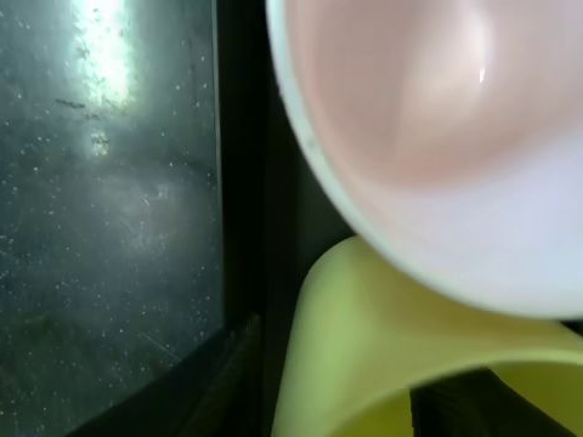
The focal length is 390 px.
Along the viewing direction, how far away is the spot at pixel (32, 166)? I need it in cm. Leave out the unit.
13
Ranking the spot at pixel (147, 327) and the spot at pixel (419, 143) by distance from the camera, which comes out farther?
spot at pixel (147, 327)
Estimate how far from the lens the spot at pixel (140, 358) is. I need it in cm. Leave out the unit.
15
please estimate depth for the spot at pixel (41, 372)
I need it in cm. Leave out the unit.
15
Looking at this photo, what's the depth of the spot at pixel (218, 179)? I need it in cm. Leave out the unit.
13
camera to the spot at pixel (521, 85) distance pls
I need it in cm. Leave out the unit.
11
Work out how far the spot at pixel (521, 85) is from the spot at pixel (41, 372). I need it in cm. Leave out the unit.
19
